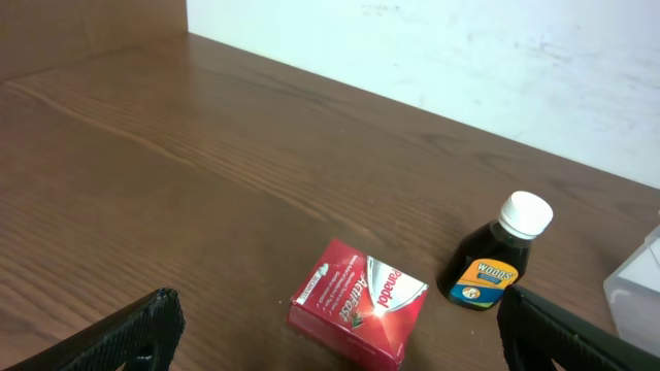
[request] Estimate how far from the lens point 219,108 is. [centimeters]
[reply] 47.8
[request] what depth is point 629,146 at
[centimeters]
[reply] 51.8
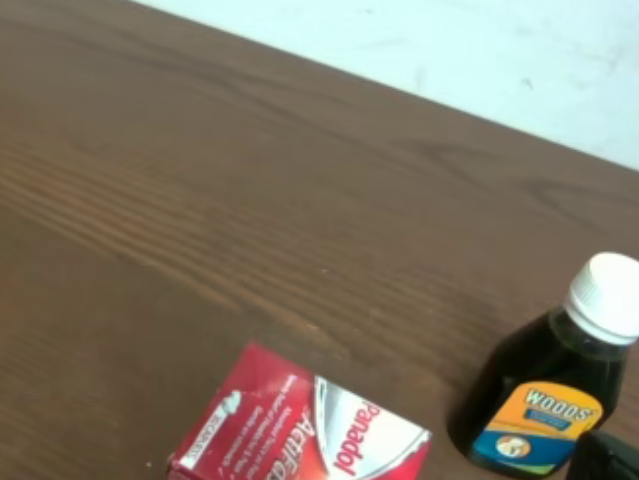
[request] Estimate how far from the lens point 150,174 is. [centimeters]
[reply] 41.6
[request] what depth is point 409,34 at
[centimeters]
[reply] 59.1
